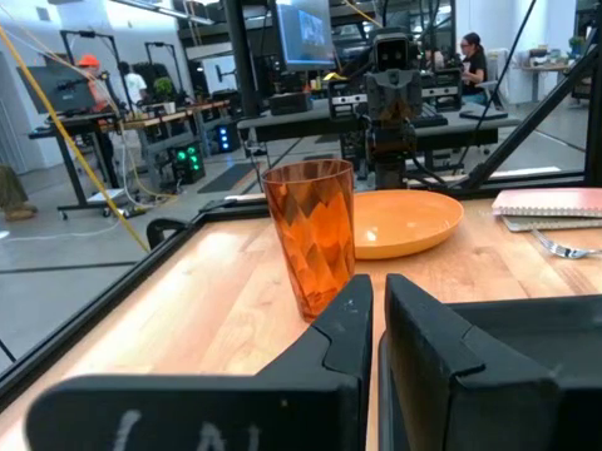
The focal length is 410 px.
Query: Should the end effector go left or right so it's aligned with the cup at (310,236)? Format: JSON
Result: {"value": "left"}
